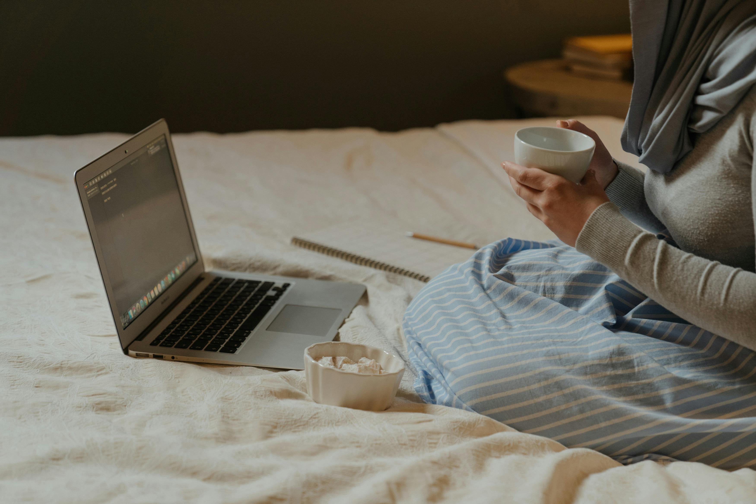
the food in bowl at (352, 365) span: 0.07m
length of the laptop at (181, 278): 0.36m
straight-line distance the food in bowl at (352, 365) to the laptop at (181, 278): 0.35m
